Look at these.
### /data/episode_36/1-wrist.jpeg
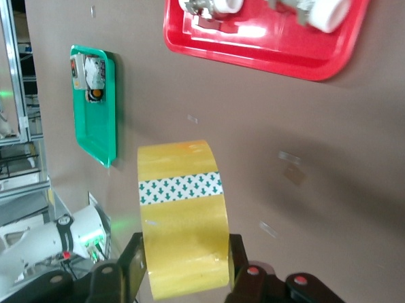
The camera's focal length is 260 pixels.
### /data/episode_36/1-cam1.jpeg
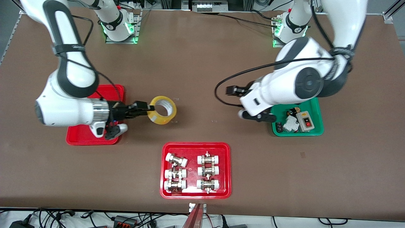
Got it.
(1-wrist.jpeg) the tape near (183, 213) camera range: 17.4 cm
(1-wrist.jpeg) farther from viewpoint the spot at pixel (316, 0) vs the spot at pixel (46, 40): the spot at pixel (46, 40)
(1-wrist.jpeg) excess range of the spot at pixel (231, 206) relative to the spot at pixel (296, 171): 10.8 cm
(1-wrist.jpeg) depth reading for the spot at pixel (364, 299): 33.6 cm
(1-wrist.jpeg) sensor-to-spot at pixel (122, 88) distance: 69.1 cm
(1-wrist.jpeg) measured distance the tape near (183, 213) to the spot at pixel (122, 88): 59.0 cm
